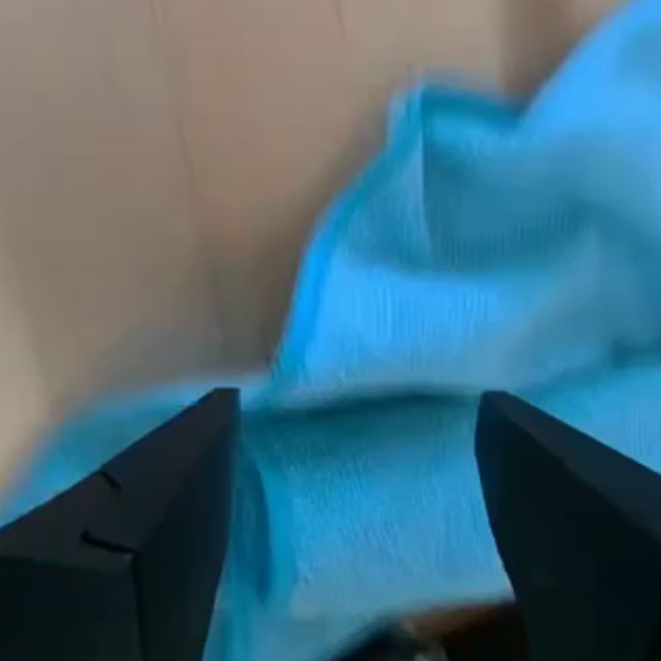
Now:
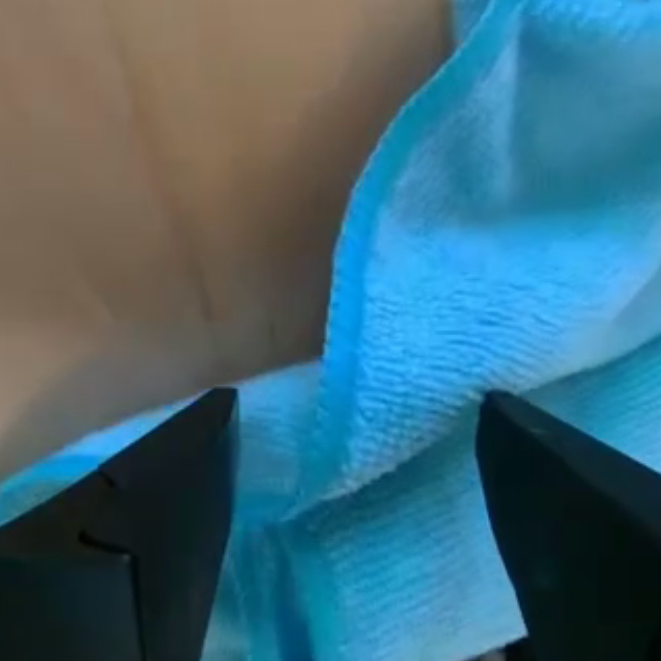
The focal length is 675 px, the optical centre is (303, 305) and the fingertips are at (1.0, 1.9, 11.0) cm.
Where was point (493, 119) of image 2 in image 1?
[410, 201]
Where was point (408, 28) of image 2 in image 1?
[362, 140]
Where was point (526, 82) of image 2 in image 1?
[429, 181]
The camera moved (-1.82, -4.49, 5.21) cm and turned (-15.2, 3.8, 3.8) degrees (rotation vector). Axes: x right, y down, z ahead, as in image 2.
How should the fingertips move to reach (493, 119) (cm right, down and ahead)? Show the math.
Match in image 1: (410, 201)
Lens distortion: small
With the camera's turn undone = (410, 201) rotated by (15.2, -3.8, -3.8) degrees = (357, 1)
Parallax in x = 357 - 493 = -136 px
Pixels from centre = 357 - 303 = 54 px
Depth = (focal length * move right - pixels from centre * move ahead) / parallax = (675 * (-1.82) - 54 * 5.21) / (-136) = (-1228.5 - 281.34) / (-136) = -1509.84 / (-136) = 11.1 cm
Right of the camera = (x - centre x) * depth / focal length = (493 - 303) * 11.1 / 675 = 3.1 cm
Down from the camera = (y - centre y) * depth / focal length = (119 - 305) * 11.1 / 675 = -3.1 cm
From the fingertips = (right, down, depth) - fingertips = (3.1, -3.1, 11.1) - (1.0, 1.9, 11.0) = (2.1, -5.0, 0.1) cm
Between the fingers? no
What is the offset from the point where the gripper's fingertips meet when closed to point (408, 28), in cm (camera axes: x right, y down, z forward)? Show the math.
Match in image 1: (362, 140)
Lens distortion: small
With the camera's turn undone = (362, 140) rotated by (15.2, -3.8, -3.8) degrees = (302, -70)
Parallax in x = 302 - 408 = -106 px
Pixels from centre = 302 - 303 = -1 px
Depth = (focal length * move right - pixels from centre * move ahead) / parallax = (675 * (-1.82) - (-1) * 5.21) / (-106) = (-1228.5 - (-5.21)) / (-106) = -1223.29 / (-106) = 11.5 cm
Right of the camera = (x - centre x) * depth / focal length = (408 - 303) * 11.5 / 675 = 1.8 cm
Down from the camera = (y - centre y) * depth / focal length = (28 - 305) * 11.5 / 675 = -4.7 cm
From the fingertips = (right, down, depth) - fingertips = (1.8, -4.7, 11.5) - (1.0, 1.9, 11.0) = (0.8, -6.6, 0.5) cm
Between the fingers? no
